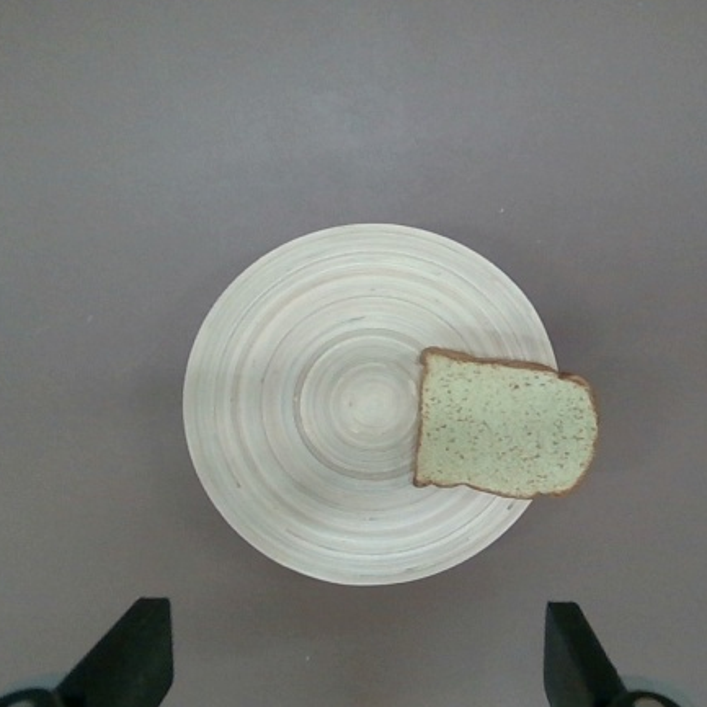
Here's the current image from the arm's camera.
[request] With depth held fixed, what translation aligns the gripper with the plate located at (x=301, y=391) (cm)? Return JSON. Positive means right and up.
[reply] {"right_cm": -7.3, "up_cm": 1.7}
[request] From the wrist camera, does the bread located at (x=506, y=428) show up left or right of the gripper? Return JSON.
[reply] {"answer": "right"}
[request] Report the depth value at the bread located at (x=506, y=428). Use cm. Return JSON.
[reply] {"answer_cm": 50.0}
